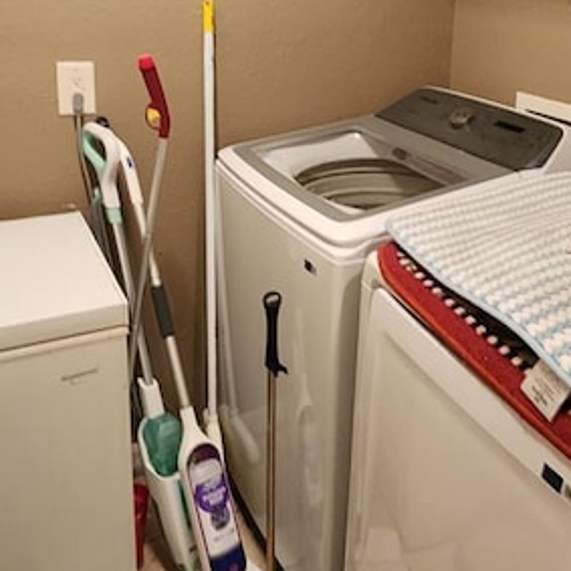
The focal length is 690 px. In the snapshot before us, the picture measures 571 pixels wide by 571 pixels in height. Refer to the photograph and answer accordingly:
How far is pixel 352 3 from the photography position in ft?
5.85

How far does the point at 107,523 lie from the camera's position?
1.54m

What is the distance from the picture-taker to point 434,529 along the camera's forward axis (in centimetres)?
108

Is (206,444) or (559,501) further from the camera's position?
(206,444)

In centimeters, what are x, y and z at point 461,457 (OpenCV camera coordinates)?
(24, 22, 97)

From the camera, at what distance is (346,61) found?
1.86 metres

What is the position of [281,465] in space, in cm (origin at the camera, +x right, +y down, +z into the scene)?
(0, 38, 165)

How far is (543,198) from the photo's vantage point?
1.21 m

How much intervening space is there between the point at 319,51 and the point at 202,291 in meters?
0.73

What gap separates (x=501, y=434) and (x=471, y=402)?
6cm

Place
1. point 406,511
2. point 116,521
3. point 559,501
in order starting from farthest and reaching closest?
point 116,521
point 406,511
point 559,501

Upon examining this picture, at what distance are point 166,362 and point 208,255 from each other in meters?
0.46

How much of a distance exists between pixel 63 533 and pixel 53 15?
42.1 inches

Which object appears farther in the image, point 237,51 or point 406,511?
point 237,51

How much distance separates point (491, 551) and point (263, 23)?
1310 mm

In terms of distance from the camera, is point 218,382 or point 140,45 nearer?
point 140,45

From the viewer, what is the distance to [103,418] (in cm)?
142

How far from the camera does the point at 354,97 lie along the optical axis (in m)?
1.92

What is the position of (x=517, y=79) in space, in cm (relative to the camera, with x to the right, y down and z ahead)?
(61, -54, 171)

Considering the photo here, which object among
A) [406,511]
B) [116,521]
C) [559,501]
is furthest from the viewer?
[116,521]

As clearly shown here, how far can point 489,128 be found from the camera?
1.55 m

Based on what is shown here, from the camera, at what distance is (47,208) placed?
1.72m

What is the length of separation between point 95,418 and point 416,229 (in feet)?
2.34
